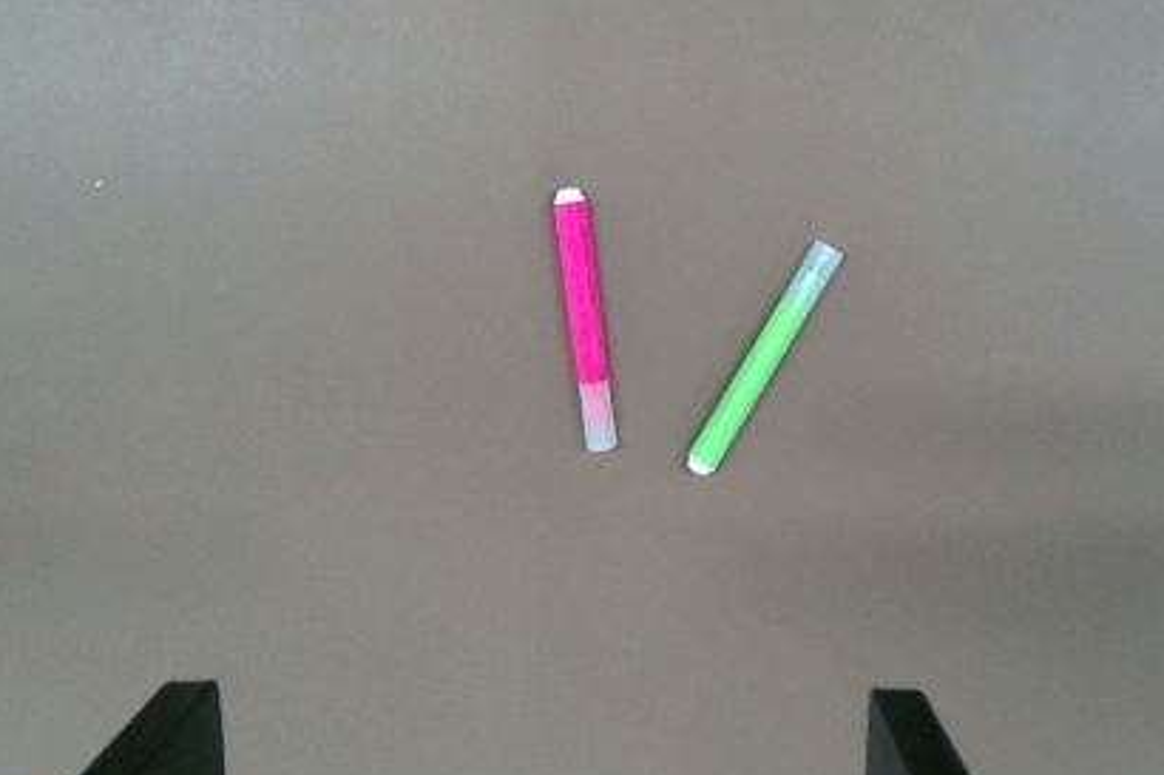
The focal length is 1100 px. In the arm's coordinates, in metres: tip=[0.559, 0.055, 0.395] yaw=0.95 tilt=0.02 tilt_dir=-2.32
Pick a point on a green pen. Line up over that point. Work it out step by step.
Green pen: pixel (802, 296)
Spot straight below the gripper: (615, 345)
Gap right in the picture ≈ 0.093 m
Gap up in the picture ≈ 0.025 m
Picture right, in the arm's axes = (cos(yaw), sin(yaw)) = (cos(0.95), sin(0.95)) = (0.582, 0.813)
Picture up, in the arm's axes = (-sin(yaw), cos(yaw)) = (-0.813, 0.582)
Move = gap right × picture right + gap up × picture up = 0.093 × (0.582, 0.813) + 0.025 × (-0.813, 0.582) = (0.034, 0.090) m
Target = tip + move = (0.559, 0.055) + (0.034, 0.090) = (0.593, 0.145) m
Length of the move = √(0.034² + 0.090²) = 0.096 m
Lined up already (within 0.02 m)? 0.096 ≥ 0.02, so no
